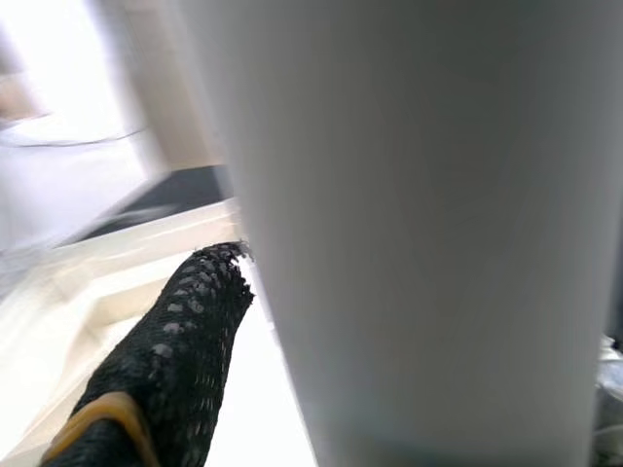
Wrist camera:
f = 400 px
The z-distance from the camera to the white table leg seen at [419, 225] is 4.0 cm.
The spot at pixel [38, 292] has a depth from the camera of 42.7 cm.
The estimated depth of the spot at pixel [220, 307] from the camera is 7.8 cm.
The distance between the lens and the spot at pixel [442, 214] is 3.9 cm.
